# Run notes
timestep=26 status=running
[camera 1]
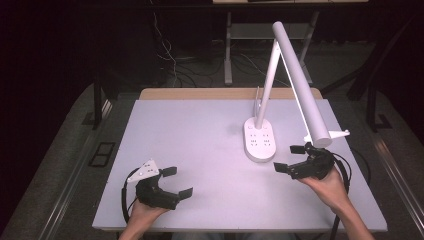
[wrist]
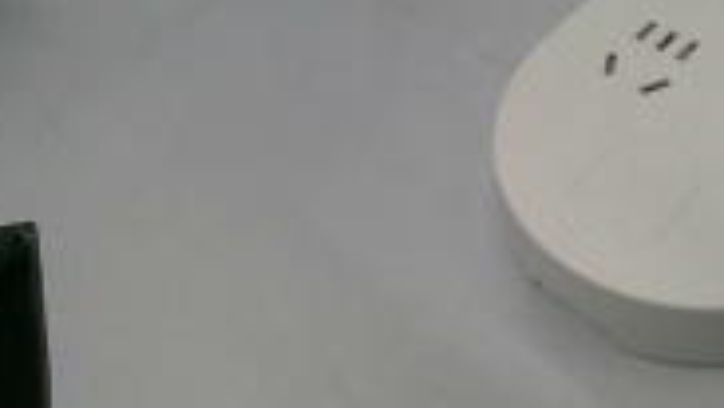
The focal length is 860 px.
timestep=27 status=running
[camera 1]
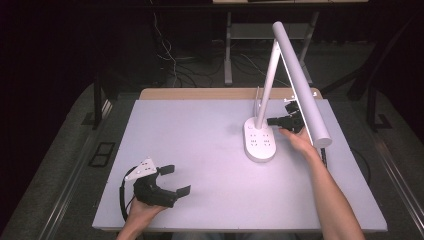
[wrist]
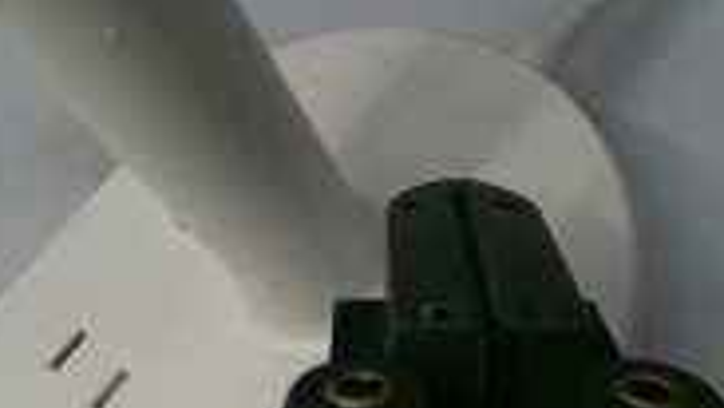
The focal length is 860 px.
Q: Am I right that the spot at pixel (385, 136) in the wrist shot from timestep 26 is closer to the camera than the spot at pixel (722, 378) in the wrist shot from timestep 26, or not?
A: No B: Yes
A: A: No
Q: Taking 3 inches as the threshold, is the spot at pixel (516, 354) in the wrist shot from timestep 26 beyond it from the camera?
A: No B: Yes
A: B: Yes
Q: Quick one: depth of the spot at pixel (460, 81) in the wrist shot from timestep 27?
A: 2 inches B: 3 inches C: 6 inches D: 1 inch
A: C: 6 inches
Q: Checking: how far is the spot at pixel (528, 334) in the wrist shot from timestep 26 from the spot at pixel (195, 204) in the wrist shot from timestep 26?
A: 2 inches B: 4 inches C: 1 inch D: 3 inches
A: B: 4 inches
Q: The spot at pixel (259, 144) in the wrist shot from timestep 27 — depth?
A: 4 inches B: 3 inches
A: A: 4 inches
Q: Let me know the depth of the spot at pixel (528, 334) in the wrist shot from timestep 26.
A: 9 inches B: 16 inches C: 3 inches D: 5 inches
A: A: 9 inches
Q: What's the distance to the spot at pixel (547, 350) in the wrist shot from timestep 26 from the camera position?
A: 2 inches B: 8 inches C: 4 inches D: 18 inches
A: B: 8 inches
